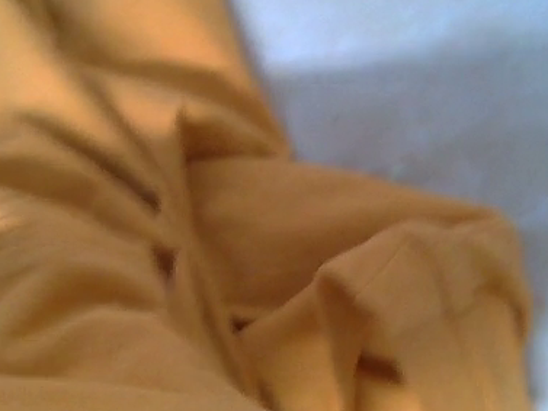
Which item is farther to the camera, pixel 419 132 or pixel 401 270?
pixel 419 132

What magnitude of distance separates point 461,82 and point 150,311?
10.6cm

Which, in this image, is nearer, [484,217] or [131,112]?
[484,217]

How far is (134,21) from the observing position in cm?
19.2

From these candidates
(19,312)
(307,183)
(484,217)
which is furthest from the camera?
(307,183)

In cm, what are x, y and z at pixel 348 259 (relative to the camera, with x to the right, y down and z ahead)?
(1.6, 1.2, 12.4)

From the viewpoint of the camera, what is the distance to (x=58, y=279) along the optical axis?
0.412 ft

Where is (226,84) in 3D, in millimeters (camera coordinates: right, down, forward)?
(-15, -38, 183)

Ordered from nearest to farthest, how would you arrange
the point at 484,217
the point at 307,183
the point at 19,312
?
the point at 19,312 < the point at 484,217 < the point at 307,183

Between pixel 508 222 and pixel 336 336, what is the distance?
52mm

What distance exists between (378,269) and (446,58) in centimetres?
7.7

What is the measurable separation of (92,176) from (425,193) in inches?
3.68

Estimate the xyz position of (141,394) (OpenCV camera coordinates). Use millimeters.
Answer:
(-20, 29, 86)

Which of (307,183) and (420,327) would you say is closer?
(420,327)

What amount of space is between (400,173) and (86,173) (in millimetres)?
91

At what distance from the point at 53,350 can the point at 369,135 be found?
0.109 metres

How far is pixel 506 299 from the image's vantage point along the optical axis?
13.5 cm

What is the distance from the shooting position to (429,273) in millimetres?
124

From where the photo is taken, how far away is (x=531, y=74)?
0.509 ft

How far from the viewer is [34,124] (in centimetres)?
17.6

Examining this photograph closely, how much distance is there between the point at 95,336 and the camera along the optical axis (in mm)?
113

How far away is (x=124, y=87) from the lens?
0.177 meters

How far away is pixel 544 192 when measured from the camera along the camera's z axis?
151 millimetres
